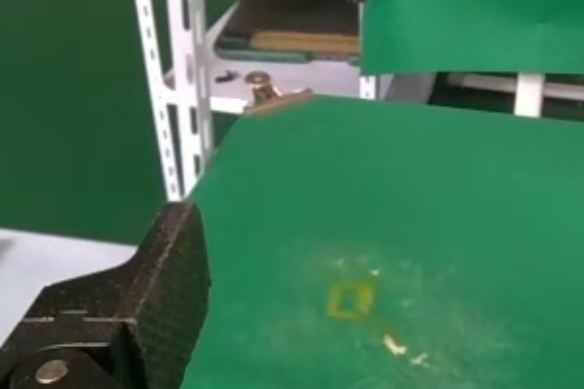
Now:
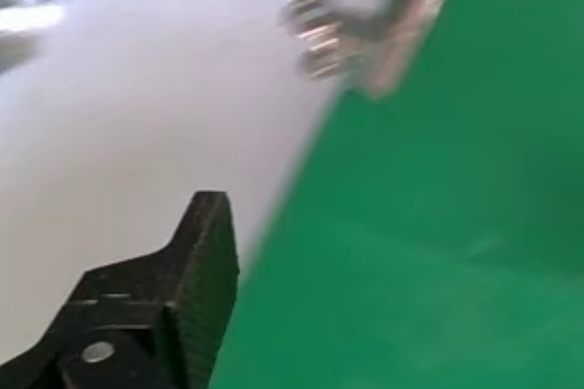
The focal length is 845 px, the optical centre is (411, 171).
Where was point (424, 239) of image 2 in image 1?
out of view
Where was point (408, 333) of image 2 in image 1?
out of view
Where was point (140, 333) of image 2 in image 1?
on the gripper
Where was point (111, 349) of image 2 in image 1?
on the gripper
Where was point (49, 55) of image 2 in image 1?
out of view
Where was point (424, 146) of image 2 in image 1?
out of view
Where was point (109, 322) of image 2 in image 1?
on the gripper
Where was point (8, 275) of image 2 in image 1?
out of view
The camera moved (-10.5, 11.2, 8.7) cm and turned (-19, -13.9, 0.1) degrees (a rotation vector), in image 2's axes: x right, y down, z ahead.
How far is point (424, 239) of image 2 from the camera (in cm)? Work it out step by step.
Same point in image 1: out of view, so can't triangulate
Depth ~ 35.5 cm
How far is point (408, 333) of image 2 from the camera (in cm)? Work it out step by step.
Same point in image 1: out of view, so can't triangulate
Depth ~ 33.2 cm
